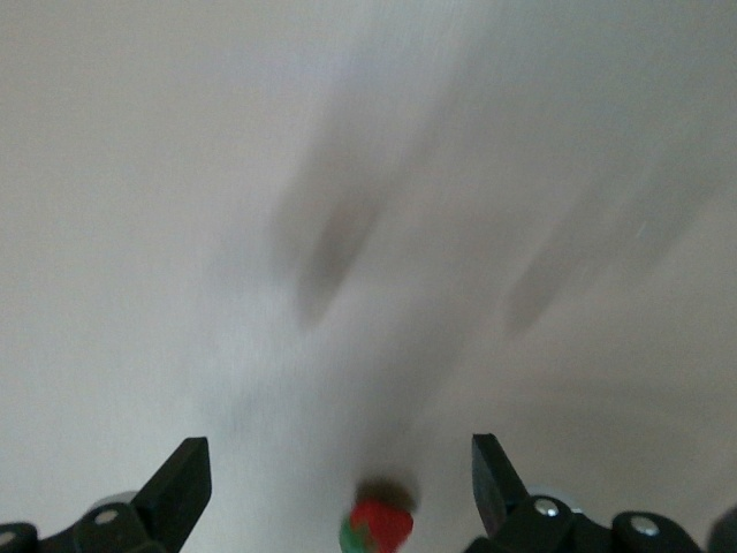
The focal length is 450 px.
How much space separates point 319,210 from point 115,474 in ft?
0.597

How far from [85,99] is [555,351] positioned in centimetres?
22.0

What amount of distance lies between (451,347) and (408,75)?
0.114 metres

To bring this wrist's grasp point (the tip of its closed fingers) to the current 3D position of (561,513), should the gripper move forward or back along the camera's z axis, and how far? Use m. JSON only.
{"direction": "back", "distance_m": 0.063}

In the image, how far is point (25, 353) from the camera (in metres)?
0.212

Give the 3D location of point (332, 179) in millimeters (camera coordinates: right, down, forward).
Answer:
(-16, -40, 178)

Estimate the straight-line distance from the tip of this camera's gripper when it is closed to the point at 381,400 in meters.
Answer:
0.048

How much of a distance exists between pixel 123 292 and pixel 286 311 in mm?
73

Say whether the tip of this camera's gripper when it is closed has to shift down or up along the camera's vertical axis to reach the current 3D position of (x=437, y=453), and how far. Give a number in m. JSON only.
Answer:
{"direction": "down", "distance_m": 0.026}

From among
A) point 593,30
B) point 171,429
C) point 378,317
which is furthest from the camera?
point 171,429

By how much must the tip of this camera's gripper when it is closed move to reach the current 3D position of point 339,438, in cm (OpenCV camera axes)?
(-0.5, 1.9, 5.4)

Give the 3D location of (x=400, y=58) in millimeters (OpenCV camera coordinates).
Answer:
(11, -81, 163)

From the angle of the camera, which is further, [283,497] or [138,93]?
[283,497]

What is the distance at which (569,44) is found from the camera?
0.158 meters

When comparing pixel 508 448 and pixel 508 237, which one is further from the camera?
pixel 508 448

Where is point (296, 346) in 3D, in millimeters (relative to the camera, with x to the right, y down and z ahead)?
(-34, 31, 201)

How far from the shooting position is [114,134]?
17.5 centimetres

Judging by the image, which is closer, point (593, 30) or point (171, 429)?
point (593, 30)

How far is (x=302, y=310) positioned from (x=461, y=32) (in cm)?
12.5

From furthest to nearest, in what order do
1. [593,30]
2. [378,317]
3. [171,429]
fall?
[171,429] → [378,317] → [593,30]

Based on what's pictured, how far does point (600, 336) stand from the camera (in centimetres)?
19.4

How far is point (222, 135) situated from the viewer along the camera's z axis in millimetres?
175

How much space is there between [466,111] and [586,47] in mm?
46

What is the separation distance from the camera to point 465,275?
188 millimetres

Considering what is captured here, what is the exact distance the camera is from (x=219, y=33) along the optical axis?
0.535 ft

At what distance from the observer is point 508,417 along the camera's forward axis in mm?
210

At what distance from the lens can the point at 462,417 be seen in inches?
8.29
